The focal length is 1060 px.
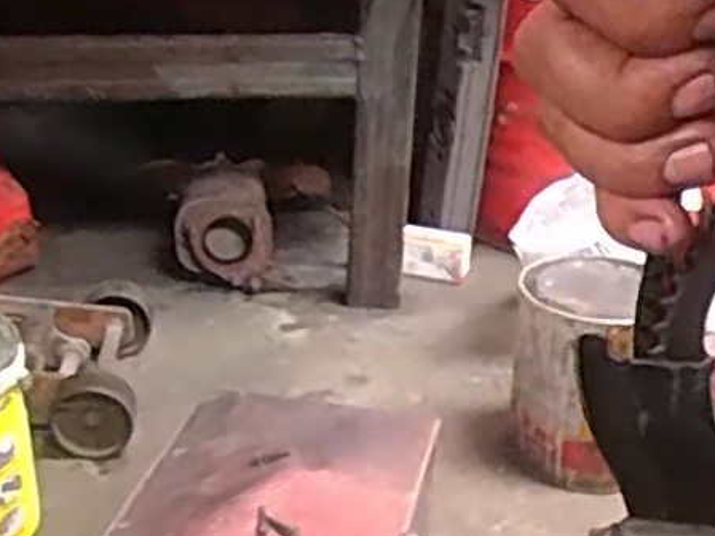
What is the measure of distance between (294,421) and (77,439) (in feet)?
0.946

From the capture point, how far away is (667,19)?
8.99 inches

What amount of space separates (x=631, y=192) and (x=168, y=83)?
1079 millimetres

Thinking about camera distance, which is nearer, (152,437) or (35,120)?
(152,437)

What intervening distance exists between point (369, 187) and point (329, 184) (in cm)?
41.1

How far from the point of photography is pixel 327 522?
2.868ft

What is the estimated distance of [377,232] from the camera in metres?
1.427

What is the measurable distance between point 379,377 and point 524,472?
0.849 feet

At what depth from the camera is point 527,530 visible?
3.477 ft

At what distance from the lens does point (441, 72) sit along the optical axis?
1514 mm

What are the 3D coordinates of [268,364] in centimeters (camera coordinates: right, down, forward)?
(-11.3, 12.3, 135.2)

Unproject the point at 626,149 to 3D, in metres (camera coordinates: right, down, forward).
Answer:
(0.062, -0.027, 0.248)

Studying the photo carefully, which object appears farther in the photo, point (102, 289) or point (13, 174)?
point (13, 174)

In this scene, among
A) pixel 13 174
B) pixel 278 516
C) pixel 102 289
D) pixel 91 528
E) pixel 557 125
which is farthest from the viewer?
pixel 13 174

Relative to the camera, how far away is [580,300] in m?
1.093

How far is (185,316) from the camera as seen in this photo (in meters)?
1.432

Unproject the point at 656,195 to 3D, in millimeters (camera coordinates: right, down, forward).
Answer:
(70, -17, 250)

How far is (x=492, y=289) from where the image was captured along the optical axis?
1543mm

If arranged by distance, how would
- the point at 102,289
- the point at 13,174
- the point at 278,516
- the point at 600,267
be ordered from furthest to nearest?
1. the point at 13,174
2. the point at 102,289
3. the point at 600,267
4. the point at 278,516

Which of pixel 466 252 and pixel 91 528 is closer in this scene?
pixel 91 528

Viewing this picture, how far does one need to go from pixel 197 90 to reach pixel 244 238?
26.4cm

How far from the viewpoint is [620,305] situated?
107.9cm

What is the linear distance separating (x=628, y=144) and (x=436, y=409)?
1035mm
